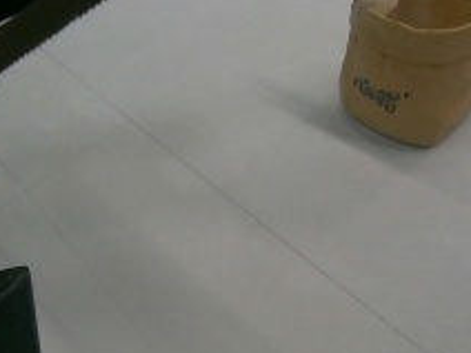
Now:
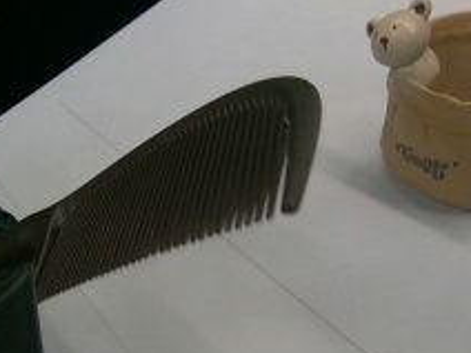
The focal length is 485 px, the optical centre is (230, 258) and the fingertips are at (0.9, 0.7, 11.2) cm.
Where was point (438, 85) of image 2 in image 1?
[396, 17]
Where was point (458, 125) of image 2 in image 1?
[411, 53]
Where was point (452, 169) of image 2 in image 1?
[402, 101]
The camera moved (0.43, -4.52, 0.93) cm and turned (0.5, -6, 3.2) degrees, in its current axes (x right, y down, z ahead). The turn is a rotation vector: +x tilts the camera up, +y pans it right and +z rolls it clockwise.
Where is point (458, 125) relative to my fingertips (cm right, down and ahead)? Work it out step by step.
Match in image 1: (411, 53)
Lens distortion: small
With the camera's turn undone = (411, 53) rotated by (-0.5, 6, -3.2) degrees = (458, 37)
Parallax in y = 37 - 125 = -88 px
Pixels from centre = 37 - 258 = -221 px
Depth = (focal length * move down - pixels from centre * move ahead) / parallax = (485 * (-4.52) - (-221) * 0.93) / (-88) = (-2192.2 - (-205.53)) / (-88) = -1986.67 / (-88) = 22.6 cm
Right of the camera ~ 10.7 cm
Down from the camera ~ -6.3 cm
Offset = (right, down, depth) - fingertips = (10.7, -6.3, 22.6) - (0.9, 0.7, 11.2) = (9.8, -7.0, 11.4) cm
Between the fingers? no
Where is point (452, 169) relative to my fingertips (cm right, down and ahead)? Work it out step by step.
Match in image 1: (402, 101)
Lens distortion: small
With the camera's turn undone = (402, 101) rotated by (-0.5, 6, -3.2) degrees = (451, 88)
Parallax in y = 88 - 169 = -81 px
Pixels from centre = 88 - 258 = -170 px
Depth = (focal length * move down - pixels from centre * move ahead) / parallax = (485 * (-4.52) - (-170) * 0.93) / (-81) = (-2192.2 - (-158.1)) / (-81) = -2034.1 / (-81) = 25.1 cm
Right of the camera = (x - centre x) * depth / focal length = (452 - 230) * 25.1 / 485 = 11.5 cm
Down from the camera = (y - centre y) * depth / focal length = (169 - 258) * 25.1 / 485 = -4.6 cm
Offset = (right, down, depth) - fingertips = (11.5, -4.6, 25.1) - (0.9, 0.7, 11.2) = (10.6, -5.3, 13.9) cm
Between the fingers? no
